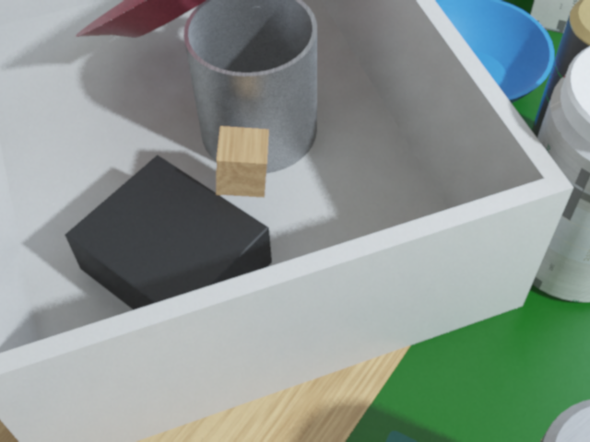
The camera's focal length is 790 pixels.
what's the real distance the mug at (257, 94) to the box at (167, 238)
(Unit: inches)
Around 4.2 inches.
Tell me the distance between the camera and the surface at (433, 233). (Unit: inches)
I'd estimate 15.0 inches.
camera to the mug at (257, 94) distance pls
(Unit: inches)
The depth is 19.4 inches.
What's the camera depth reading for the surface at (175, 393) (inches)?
16.5 inches from the camera.
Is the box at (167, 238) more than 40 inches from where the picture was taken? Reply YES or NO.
NO
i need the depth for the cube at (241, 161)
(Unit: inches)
18.6 inches from the camera.
